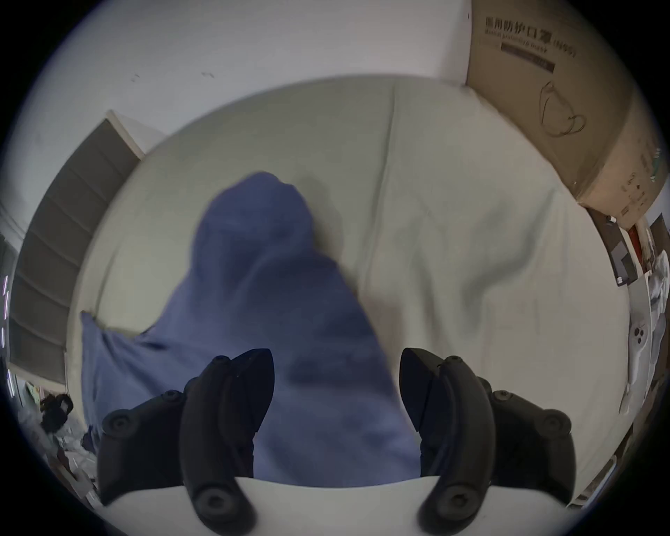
Measured from the camera, the spot at pixel (x=321, y=136) is 0.24 metres away.
The front-to-back separation from the spot at pixel (x=341, y=396) back to the spot at pixel (x=390, y=163) is 0.09 metres.
Between the spot at pixel (x=390, y=163) and the spot at pixel (x=274, y=97), the distance is 0.44 metres.
Between the spot at pixel (x=320, y=289) and the spot at pixel (x=274, y=97), the object deeper in the scene is the spot at pixel (x=274, y=97).
